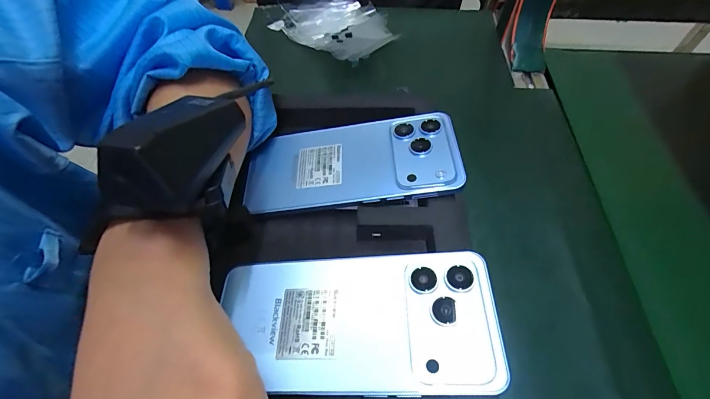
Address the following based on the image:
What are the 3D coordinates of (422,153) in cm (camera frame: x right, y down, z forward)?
(5.0, -3.4, 25.4)

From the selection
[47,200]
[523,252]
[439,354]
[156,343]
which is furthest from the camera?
[523,252]

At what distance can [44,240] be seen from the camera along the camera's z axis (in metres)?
0.188

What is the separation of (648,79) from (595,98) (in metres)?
0.064

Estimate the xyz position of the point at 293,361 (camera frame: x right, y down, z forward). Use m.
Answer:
(-0.034, 0.089, 0.188)

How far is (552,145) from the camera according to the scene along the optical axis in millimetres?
350

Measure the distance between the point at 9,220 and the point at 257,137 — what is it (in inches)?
6.05

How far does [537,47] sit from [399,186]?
1.092 feet

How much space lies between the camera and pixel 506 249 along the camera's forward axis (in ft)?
0.973

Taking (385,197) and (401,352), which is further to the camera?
(385,197)

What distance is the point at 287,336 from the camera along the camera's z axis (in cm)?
19.7

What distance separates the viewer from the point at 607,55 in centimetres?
46.5

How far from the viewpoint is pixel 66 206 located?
219 mm

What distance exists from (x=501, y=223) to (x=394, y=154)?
128 millimetres

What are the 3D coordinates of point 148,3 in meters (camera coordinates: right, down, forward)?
(-0.129, -0.122, 0.213)

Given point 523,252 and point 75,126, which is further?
point 523,252

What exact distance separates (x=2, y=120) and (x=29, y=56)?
0.039 m

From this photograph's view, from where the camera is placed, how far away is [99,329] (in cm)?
13.3

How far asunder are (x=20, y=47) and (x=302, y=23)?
1.174ft

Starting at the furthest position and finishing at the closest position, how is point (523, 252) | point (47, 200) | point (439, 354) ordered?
point (523, 252) > point (47, 200) > point (439, 354)

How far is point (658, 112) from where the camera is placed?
521mm

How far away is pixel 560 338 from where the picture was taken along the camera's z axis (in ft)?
0.841
